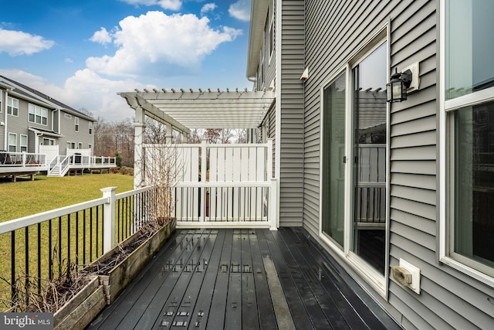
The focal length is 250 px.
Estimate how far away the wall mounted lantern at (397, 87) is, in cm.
180.1
